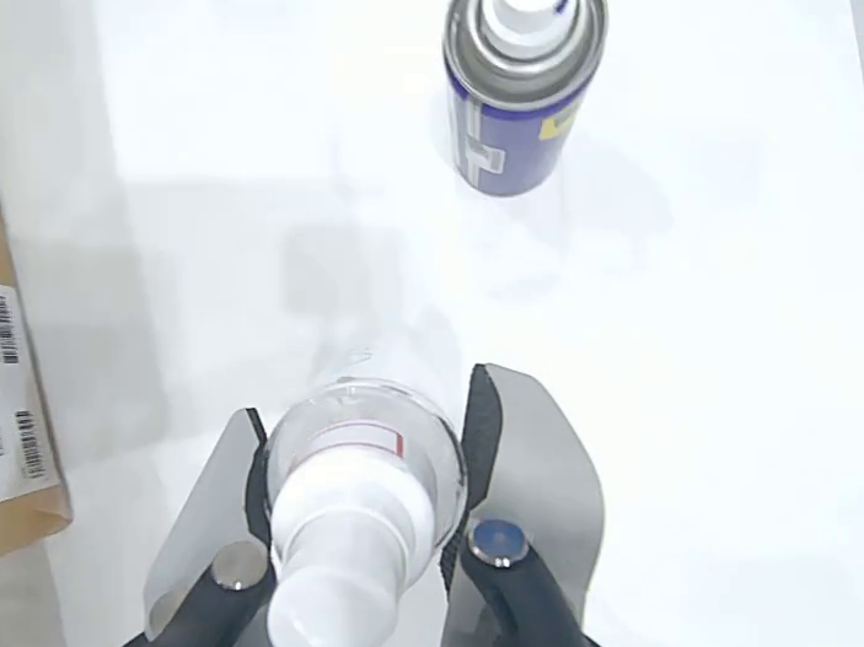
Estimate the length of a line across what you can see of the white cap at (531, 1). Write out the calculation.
Real size ≈ 2.3 cm
Edge pixels: (482, 1), (575, 1)
Size in the image = 575 - 482 = 93 px
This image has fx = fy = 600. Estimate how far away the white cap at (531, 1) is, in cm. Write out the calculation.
Distance = focal length × real size / size in the image = 600 × 2.3 / 93 = 14.8 cm
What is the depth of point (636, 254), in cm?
24.4
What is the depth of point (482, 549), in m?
0.088
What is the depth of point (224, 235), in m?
0.271
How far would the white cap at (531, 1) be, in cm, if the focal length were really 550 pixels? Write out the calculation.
Distance = focal length × real size / size in the image = 550 × 2.3 / 93 = 13.6 cm
